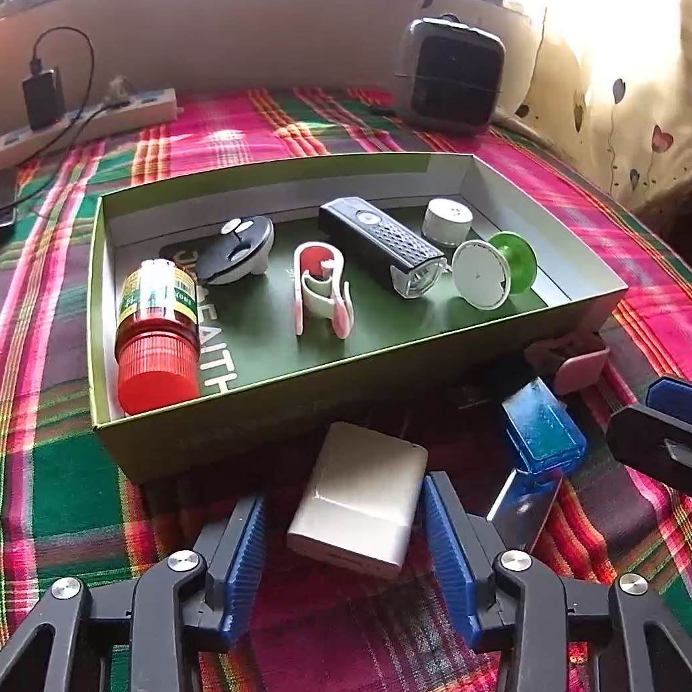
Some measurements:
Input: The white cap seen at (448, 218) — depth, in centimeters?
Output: 20.8
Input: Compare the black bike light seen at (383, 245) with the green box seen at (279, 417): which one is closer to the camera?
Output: green box
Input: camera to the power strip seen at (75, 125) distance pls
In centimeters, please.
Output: 28.9
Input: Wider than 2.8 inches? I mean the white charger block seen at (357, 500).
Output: No
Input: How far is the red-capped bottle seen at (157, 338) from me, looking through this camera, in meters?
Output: 0.118
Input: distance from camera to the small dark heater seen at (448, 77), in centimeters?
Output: 33.0
